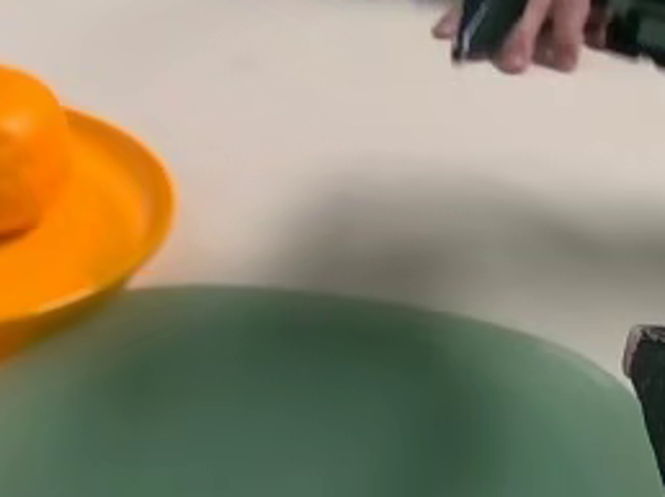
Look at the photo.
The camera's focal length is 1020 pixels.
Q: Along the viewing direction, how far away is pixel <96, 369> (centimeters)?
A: About 32.0cm.
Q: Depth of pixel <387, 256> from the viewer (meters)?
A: The depth is 0.406m.
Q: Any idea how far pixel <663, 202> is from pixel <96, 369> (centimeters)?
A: Looks like 27.6cm.
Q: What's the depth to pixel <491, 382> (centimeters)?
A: The camera is 33.7cm from pixel <491, 382>.
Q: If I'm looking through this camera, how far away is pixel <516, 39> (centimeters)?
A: Roughly 31.3cm from the viewpoint.
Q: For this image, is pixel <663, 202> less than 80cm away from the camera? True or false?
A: True
